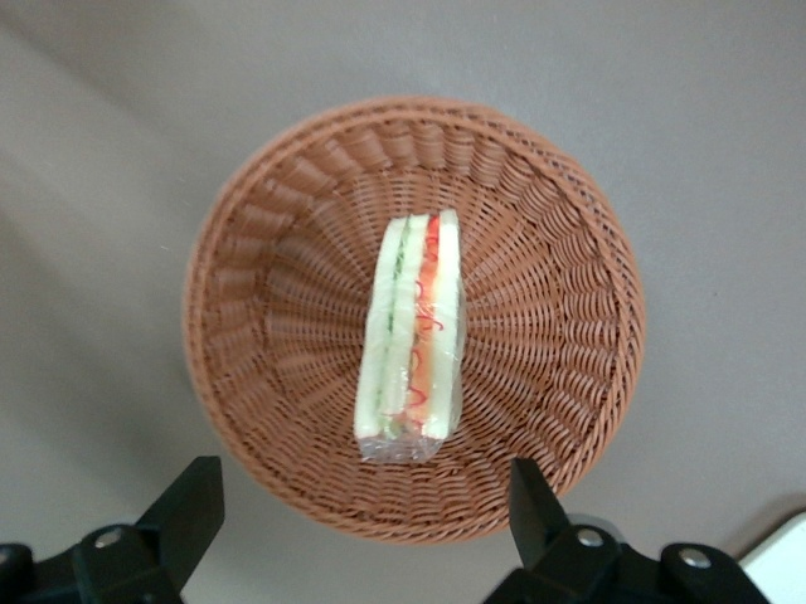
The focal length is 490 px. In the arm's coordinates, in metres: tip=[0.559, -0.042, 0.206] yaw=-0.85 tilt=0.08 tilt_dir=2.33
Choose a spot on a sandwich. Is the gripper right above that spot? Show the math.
Sandwich: pixel (413, 340)
Where the gripper would land: (395, 383)
Gap right in the image ≈ 0.009 m
Gap up in the image ≈ 0.019 m
Image right, in the arm's axes = (cos(yaw), sin(yaw)) = (cos(-0.85), sin(-0.85)) = (0.660, -0.751)
Image up, in the arm's axes = (-sin(yaw), cos(yaw)) = (0.751, 0.660)
Move = gap right * image right + gap up * image up = 0.009 * (0.660, -0.751) + 0.019 * (0.751, 0.660) = (0.020, 0.006) m
New position = tip + move = (0.559, -0.042) + (0.020, 0.006) = (0.579, -0.036) m
Distance to move = sqrt(0.020^2 + 0.006^2) = 0.021 m
Lined up (within 0.02 m)? 0.021 >= 0.02, so no
